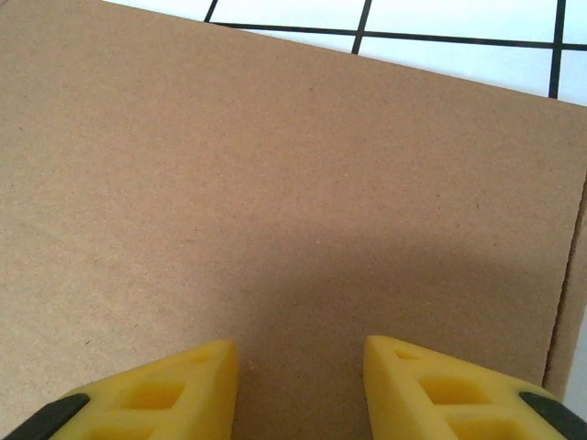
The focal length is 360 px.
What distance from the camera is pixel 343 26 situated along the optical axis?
0.687 ft

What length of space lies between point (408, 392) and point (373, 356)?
0.02m

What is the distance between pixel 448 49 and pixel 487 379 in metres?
0.18

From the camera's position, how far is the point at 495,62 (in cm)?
18.3

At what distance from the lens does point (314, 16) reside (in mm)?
215

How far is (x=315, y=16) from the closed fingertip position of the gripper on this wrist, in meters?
0.20

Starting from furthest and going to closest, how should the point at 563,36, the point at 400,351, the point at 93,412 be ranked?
the point at 563,36, the point at 400,351, the point at 93,412

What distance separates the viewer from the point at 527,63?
18.0 centimetres

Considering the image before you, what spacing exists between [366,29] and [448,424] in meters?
0.21

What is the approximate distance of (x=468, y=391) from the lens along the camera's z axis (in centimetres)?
6.8

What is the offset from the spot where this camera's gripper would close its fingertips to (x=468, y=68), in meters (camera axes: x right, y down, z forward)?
(0.088, -0.115, 0.092)

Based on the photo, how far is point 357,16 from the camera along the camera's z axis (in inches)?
8.25

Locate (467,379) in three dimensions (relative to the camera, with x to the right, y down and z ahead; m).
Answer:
(0.033, 0.030, 0.068)

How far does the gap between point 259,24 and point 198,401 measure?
22.1 cm

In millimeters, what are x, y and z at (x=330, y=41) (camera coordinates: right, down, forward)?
(21, -105, 207)

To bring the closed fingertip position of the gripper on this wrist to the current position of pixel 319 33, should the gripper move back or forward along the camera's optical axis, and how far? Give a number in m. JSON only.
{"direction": "forward", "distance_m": 0.117}

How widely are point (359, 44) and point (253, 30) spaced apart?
6.7 centimetres

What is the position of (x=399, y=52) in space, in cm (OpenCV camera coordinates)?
(5.8, -9.3, 19.6)

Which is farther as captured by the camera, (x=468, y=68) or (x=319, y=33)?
(x=319, y=33)

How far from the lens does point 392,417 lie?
6.9cm

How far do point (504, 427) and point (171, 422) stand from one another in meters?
0.05

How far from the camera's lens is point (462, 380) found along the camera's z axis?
6.9cm

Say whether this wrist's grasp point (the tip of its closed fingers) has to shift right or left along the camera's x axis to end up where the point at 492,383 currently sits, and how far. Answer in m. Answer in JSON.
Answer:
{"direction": "right", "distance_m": 0.034}

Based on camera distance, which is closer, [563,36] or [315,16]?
[563,36]

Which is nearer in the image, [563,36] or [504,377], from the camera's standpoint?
[504,377]

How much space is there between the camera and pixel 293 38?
0.698ft

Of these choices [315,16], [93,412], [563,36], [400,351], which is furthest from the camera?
[315,16]
